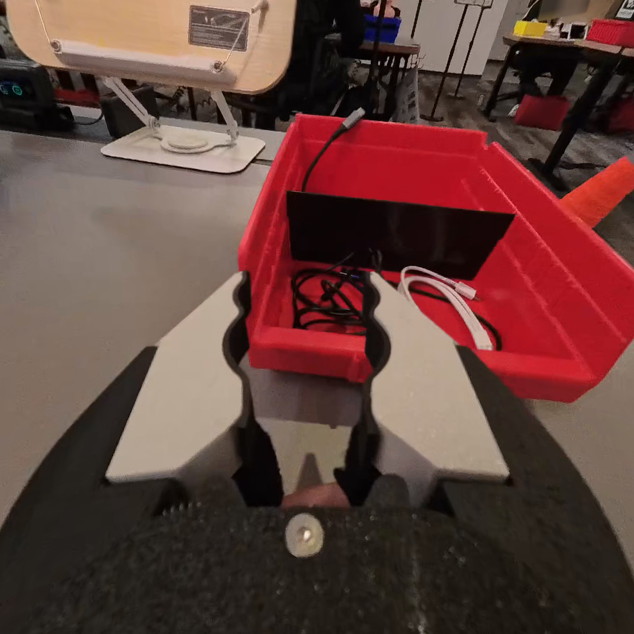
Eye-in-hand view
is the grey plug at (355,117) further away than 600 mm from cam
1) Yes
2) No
2) No
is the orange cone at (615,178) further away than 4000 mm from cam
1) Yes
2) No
2) No
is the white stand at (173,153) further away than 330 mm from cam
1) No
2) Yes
2) Yes
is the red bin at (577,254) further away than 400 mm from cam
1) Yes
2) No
2) No
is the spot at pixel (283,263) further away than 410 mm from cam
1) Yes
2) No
2) No
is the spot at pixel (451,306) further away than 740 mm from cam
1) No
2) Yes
1) No
